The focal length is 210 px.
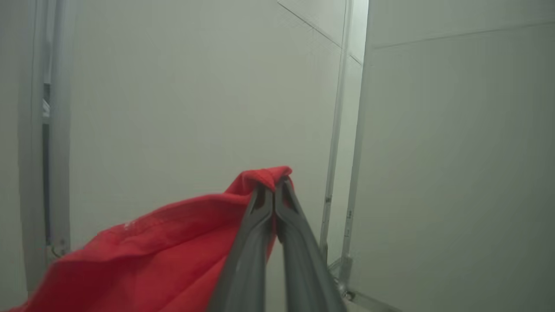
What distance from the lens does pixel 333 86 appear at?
98.2 cm

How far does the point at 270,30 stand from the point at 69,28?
1.710 ft

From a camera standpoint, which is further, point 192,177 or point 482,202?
point 482,202

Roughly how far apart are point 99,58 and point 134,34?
0.300ft

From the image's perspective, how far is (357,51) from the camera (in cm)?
108.0

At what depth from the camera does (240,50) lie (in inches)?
24.89

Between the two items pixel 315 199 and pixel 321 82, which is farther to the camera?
pixel 315 199

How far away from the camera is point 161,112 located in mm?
521

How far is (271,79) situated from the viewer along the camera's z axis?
2.392 ft

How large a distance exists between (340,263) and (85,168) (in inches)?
41.54

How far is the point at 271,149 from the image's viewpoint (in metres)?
0.79

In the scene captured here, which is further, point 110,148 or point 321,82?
point 321,82

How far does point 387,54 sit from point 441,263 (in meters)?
0.88

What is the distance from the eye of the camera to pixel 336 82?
3.256 ft

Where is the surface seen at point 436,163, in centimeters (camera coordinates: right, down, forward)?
(61.7, -0.9, 80.6)

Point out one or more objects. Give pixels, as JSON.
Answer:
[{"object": "red garment", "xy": [143, 255]}]

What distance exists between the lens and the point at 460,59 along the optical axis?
2.471 feet

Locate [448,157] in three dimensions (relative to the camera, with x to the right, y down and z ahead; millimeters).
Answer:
(645, -30, 781)
